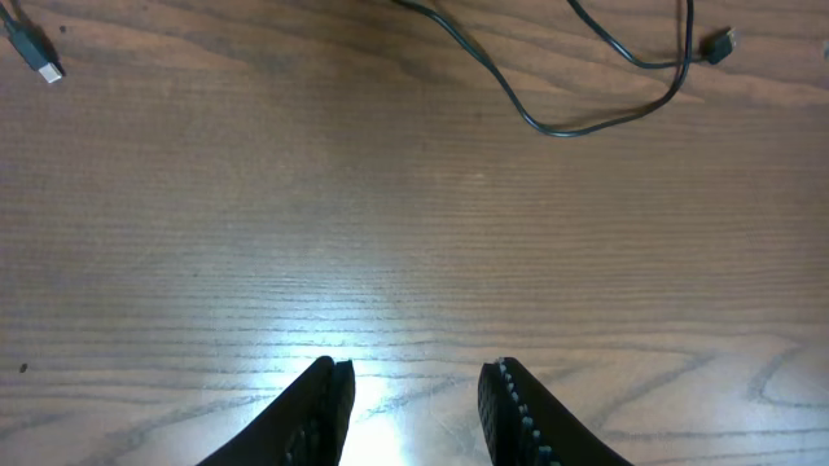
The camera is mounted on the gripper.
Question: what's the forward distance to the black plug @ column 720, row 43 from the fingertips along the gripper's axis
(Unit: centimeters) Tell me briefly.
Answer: Roughly 23 cm.

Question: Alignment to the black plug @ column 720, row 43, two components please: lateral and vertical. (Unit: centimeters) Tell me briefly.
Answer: 20 cm to the right and 6 cm up.

